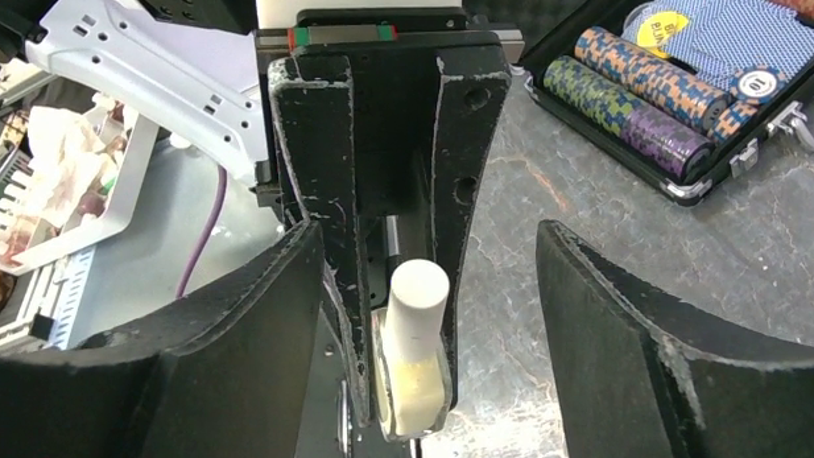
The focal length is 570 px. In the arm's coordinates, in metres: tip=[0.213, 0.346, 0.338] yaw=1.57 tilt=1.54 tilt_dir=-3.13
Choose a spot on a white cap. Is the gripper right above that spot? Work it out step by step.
White cap: pixel (421, 283)
Spot straight below the gripper: (624, 457)
Gap right in the picture ≈ -0.006 m
Gap up in the picture ≈ -0.011 m, ignoring height (the point only appears above the landing spot because of the viewpoint)
Picture right, in the arm's axes = (cos(yaw), sin(yaw)) = (cos(1.57), sin(1.57)) = (0.001, 1.000)
Picture up, in the arm's axes = (-sin(yaw), cos(yaw)) = (-1.000, 0.001)
Move = gap right × picture right + gap up × picture up = -0.006 × (0.001, 1.000) + (-0.011) × (-1.000, 0.001) = (0.011, -0.006) m
Goal = tip + move = (0.213, 0.346) + (0.011, -0.006) = (0.224, 0.340) m
Length of the move = √(0.011² + (-0.006)²) = 0.013 m
Lined up (within 0.02 m)? 0.013 < 0.02, so yes
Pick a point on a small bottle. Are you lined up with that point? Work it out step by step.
Small bottle: pixel (409, 358)
Spot straight below the gripper: (624, 457)
Gap right in the picture ≈ -0.019 m
Gap up in the picture ≈ -0.022 m, ignoring height (the point only appears above the landing spot because of the viewpoint)
Picture right, in the arm's axes = (cos(yaw), sin(yaw)) = (cos(1.57), sin(1.57)) = (0.001, 1.000)
Picture up, in the arm's axes = (-sin(yaw), cos(yaw)) = (-1.000, 0.001)
Move = gap right × picture right + gap up × picture up = -0.019 × (0.001, 1.000) + (-0.022) × (-1.000, 0.001) = (0.022, -0.019) m
Goal = tip + move = (0.213, 0.346) + (0.022, -0.019) = (0.235, 0.327) m
Length of the move = √(0.022² + (-0.019)²) = 0.029 m
Lined up (within 0.02 m)? 0.029 ≥ 0.02, so no
